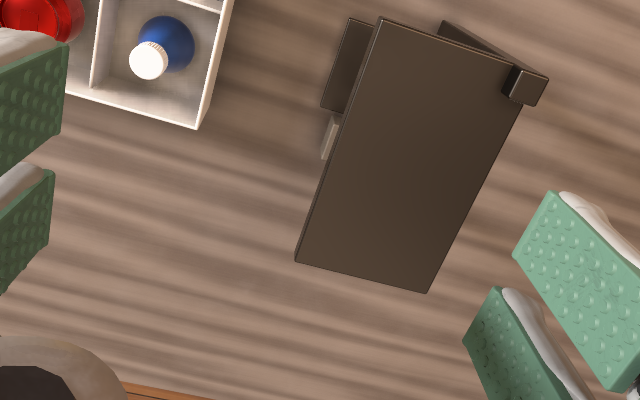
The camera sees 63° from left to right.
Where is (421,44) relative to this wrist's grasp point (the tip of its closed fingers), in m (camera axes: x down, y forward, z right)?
(-0.100, 0.197, 0.069)

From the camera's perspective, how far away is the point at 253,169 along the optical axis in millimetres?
561

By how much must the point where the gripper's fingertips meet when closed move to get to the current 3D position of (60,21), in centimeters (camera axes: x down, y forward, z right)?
(-15.0, 30.2, -20.7)

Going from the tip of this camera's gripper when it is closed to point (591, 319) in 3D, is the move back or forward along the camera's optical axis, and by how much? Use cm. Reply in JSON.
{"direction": "back", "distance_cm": 2.6}

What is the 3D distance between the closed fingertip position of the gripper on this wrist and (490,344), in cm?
6.0

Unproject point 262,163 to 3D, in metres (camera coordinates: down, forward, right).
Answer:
(-0.039, 0.558, -0.061)

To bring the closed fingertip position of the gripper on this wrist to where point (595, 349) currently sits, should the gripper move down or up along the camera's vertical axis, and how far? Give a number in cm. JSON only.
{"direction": "down", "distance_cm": 2.5}

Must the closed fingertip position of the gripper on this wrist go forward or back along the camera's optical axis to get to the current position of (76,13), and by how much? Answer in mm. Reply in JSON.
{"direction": "forward", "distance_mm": 322}

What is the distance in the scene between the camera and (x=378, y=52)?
327 millimetres

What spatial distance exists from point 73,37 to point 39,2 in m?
0.046

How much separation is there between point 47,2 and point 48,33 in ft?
0.083

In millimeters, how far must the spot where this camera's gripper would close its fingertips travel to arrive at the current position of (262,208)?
458

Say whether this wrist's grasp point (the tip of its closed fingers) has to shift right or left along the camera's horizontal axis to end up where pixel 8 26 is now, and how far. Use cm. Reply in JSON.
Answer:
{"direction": "left", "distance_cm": 24.9}

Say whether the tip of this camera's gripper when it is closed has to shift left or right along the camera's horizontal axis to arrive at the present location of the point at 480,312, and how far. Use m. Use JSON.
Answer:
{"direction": "right", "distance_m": 0.049}

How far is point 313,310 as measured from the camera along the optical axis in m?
0.651

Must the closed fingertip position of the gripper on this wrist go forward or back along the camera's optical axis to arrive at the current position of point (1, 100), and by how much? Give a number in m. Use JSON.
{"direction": "back", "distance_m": 0.042}

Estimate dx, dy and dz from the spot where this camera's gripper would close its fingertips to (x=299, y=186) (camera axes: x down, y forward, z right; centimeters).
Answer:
(-1.8, 44.3, -1.7)

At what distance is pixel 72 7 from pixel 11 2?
4.5 centimetres

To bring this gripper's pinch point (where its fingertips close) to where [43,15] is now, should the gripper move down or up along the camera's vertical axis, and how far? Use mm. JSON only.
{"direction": "up", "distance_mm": 153}

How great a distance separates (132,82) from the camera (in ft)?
1.675
